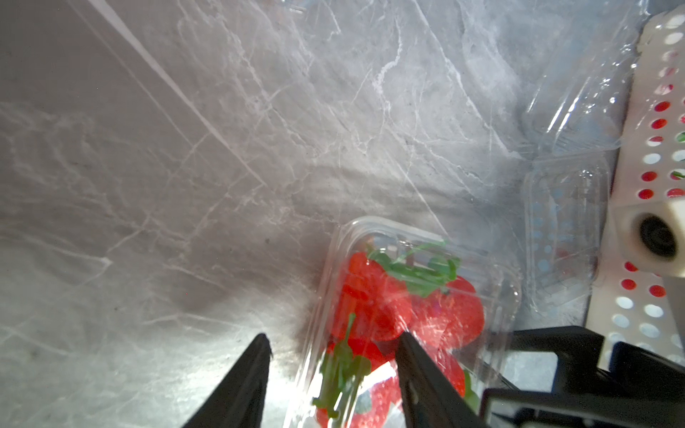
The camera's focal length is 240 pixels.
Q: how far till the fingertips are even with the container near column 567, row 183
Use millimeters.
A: About 129 millimeters.
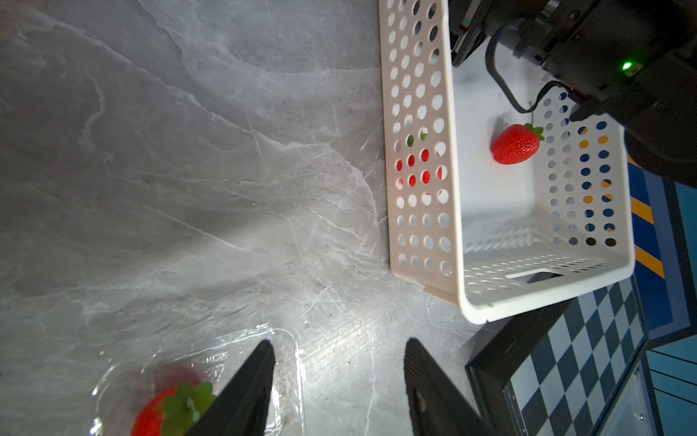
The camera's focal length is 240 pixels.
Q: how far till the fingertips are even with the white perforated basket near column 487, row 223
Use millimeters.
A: About 182 millimeters.
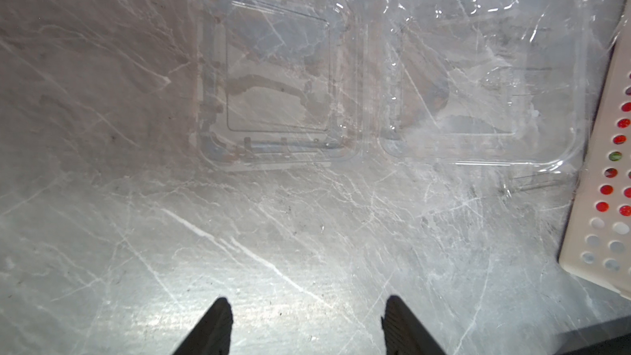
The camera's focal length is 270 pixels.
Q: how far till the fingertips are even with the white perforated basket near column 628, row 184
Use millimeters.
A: About 133 millimeters.
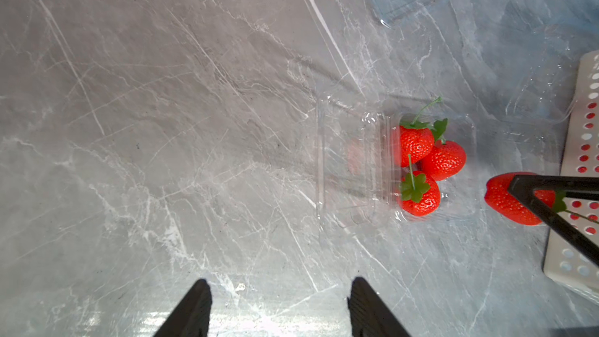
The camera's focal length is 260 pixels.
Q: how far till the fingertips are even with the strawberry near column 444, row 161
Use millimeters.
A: About 157 millimeters.
